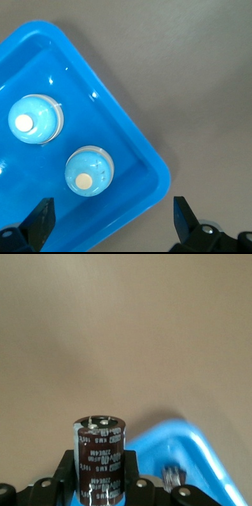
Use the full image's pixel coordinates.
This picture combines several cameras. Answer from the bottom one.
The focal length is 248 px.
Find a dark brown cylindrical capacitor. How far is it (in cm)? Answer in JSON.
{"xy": [99, 463], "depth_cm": 13.4}
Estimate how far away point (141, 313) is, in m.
0.31
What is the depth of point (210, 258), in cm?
30.4
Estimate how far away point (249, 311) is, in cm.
30.2
